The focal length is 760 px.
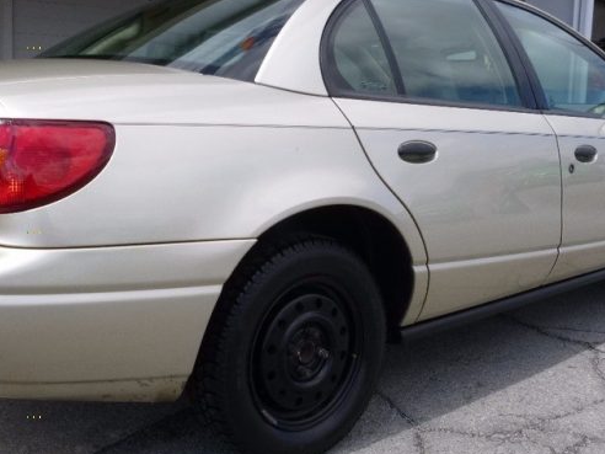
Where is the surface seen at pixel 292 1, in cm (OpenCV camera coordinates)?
(-4, -79, 264)

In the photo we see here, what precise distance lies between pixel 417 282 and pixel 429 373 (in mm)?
833

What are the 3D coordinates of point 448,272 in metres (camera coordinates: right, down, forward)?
(0.54, 0.17, 2.85)

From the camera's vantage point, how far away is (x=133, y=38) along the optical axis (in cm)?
289

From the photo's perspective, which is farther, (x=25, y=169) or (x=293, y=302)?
(x=293, y=302)

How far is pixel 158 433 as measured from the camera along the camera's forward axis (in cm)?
279

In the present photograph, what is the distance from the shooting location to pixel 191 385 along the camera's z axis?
2.35m

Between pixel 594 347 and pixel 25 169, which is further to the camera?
pixel 594 347

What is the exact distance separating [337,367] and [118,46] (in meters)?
1.46

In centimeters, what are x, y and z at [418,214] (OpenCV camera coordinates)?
(40, -4, 266)

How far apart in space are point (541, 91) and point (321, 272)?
1.56 metres

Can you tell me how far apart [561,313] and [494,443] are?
68.0 inches

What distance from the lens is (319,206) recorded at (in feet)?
7.76

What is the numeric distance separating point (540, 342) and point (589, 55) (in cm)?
147

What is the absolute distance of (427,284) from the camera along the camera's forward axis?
2781 millimetres

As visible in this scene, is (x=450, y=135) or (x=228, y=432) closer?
(x=228, y=432)

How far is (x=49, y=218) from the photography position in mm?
1929

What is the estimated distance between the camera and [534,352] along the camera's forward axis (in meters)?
3.74

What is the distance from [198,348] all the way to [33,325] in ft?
1.60

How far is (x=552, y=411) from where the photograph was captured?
3.12m

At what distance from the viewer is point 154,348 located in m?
2.13

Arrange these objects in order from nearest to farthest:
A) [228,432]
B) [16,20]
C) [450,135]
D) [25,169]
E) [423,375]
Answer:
[25,169] < [228,432] < [450,135] < [423,375] < [16,20]

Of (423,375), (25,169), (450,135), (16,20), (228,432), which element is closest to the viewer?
(25,169)
